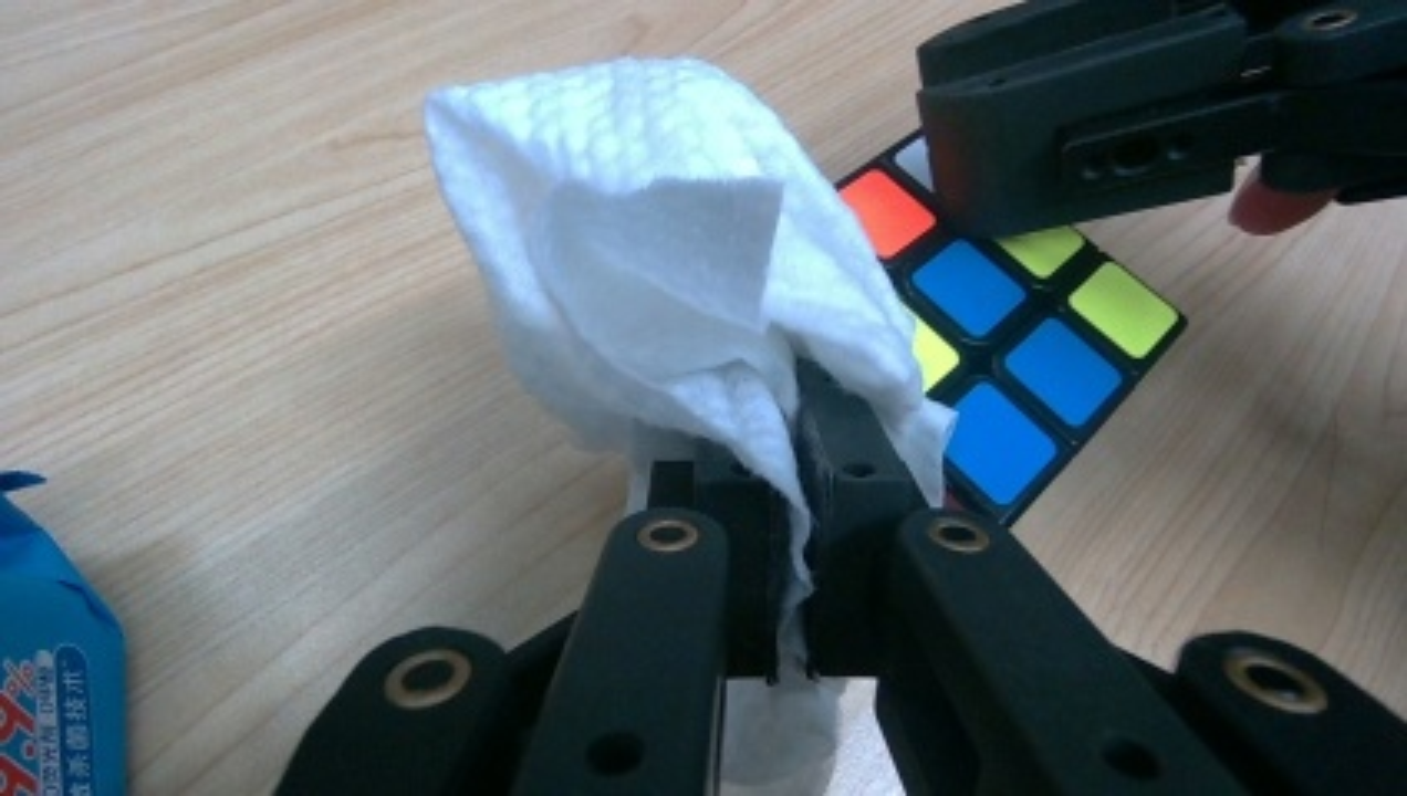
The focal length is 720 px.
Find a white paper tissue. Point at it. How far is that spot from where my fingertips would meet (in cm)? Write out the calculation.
Where the fingertips would meet: pixel (765, 446), depth ~ 11.4 cm
White paper tissue: pixel (662, 230), depth ~ 7.4 cm
Ahead = object depth - fingertip depth = 7.4 - 11.4 = -4.0 cm
Right of the fingertips ~ -1.4 cm
Down from the fingertips ~ -2.5 cm
Total distance = sqrt(ahead**2 + right**2 + down**2) = sqrt((-4.0)**2 + (-1.4)**2 + (-2.5)**2) = 4.9 cm
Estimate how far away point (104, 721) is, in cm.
10.7
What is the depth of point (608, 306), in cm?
7.9
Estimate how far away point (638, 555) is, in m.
0.067
